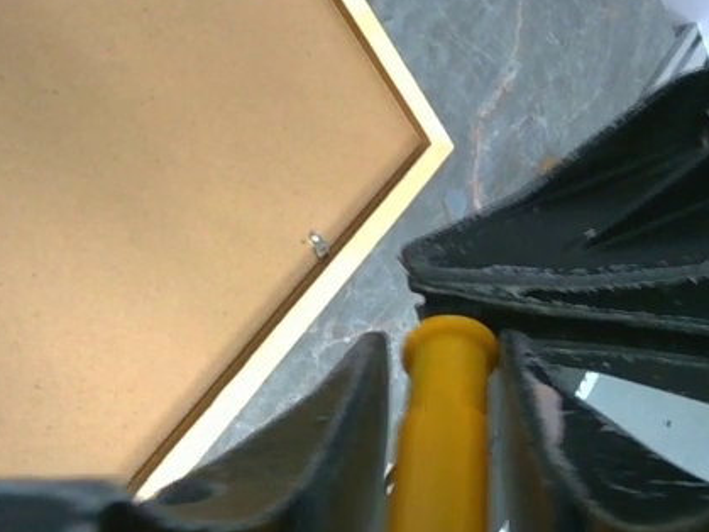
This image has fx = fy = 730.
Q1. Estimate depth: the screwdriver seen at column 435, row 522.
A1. Relative to the camera, the screwdriver seen at column 435, row 522 sits at a depth of 10.1 cm.

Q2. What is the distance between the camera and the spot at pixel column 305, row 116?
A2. The distance from the camera to the spot at pixel column 305, row 116 is 41.8 cm.

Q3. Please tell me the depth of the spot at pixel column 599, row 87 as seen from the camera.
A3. The camera depth at the spot at pixel column 599, row 87 is 61.3 cm.

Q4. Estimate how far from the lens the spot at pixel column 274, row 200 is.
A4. The spot at pixel column 274, row 200 lies at roughly 40.8 cm from the camera.

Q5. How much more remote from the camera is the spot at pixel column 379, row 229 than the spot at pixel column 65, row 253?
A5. With the spot at pixel column 65, row 253 set to zero depth, the spot at pixel column 379, row 229 sits at 10.0 cm.

